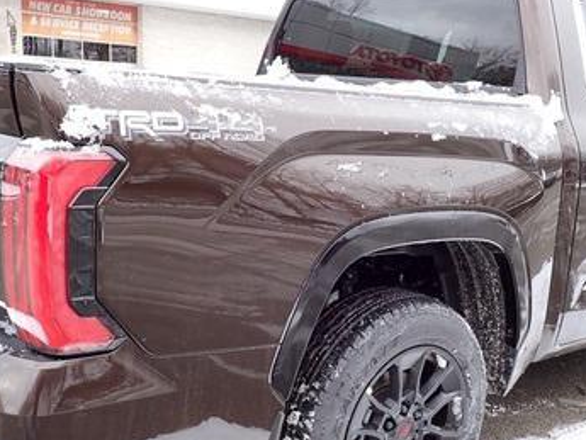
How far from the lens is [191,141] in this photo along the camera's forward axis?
1.76m

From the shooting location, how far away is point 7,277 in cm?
172

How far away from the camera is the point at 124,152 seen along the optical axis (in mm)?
1674

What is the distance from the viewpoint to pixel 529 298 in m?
2.66

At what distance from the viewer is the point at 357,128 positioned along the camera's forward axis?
2105mm

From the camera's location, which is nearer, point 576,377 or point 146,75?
point 146,75

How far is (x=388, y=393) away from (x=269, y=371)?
53cm

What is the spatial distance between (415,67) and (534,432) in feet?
5.37

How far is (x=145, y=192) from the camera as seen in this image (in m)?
1.71

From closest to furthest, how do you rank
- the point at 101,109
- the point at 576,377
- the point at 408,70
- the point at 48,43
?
the point at 101,109 → the point at 408,70 → the point at 576,377 → the point at 48,43

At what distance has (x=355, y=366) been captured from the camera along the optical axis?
218 cm

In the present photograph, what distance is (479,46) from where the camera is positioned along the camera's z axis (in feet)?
9.67

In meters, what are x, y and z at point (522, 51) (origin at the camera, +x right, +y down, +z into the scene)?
(0.83, -0.61, 2.79)

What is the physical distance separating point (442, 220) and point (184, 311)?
875mm

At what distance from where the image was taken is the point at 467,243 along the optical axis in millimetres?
2556

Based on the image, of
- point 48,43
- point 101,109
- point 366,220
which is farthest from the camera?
point 48,43

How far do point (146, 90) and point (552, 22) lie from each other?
1.72 metres

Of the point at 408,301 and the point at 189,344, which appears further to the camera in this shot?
the point at 408,301

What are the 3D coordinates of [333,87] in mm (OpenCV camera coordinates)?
(112, -361, 2141)

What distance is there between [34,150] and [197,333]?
21.8 inches

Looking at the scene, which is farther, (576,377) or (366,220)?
(576,377)

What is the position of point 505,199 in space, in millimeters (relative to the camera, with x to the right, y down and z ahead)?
(681, -65, 2476)

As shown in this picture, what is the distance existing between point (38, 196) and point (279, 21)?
2.58 m
